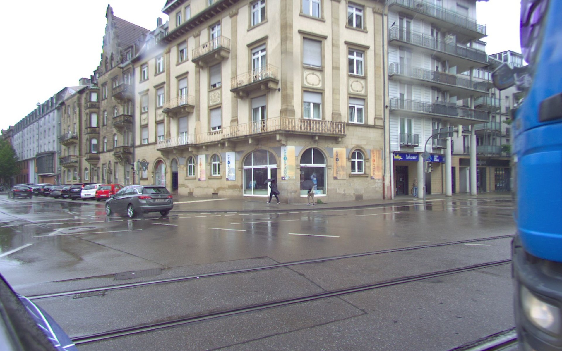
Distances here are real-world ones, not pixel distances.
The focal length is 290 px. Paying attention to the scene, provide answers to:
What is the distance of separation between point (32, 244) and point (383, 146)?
2156 centimetres

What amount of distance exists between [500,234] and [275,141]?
14.1 meters

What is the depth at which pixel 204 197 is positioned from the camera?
2541cm

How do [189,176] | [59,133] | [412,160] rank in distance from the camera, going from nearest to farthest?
[412,160], [189,176], [59,133]

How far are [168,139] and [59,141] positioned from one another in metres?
43.2

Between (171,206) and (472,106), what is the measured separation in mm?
29839

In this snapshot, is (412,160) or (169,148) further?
(169,148)

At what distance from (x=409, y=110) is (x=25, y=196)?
40.6 metres

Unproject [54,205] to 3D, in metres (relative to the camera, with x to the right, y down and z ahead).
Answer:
(-25.02, 3.38, 32.81)

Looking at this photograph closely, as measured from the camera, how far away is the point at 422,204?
25.4 metres

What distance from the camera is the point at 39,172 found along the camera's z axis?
6212 cm

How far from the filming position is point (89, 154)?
41521 millimetres

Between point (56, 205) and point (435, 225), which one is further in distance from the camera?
point (56, 205)

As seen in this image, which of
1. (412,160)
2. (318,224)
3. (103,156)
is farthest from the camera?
(103,156)

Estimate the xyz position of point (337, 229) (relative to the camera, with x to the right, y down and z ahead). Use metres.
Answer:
(4.32, 3.81, 20.73)

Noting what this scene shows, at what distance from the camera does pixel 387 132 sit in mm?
23135

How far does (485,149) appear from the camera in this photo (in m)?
33.5

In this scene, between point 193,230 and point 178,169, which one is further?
point 178,169

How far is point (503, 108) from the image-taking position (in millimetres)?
37522

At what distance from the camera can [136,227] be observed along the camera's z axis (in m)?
12.9

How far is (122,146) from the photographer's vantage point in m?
36.6

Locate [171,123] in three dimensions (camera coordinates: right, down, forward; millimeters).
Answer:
(-10539, -4980, 29248)

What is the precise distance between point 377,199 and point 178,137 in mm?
19042
